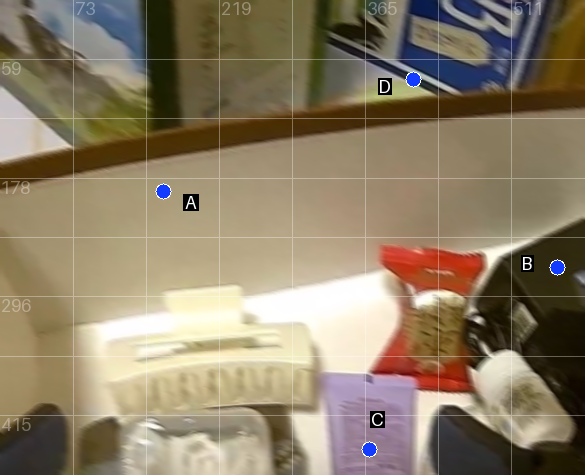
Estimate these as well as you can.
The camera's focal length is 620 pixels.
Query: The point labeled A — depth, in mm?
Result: 237 millimeters.
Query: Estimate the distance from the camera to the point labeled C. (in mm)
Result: 256 millimeters.
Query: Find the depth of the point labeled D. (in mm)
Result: 435 millimeters.
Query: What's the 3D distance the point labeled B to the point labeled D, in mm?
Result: 202 millimeters.
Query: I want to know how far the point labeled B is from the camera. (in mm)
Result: 284 millimeters.
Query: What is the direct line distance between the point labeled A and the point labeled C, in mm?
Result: 139 millimeters.
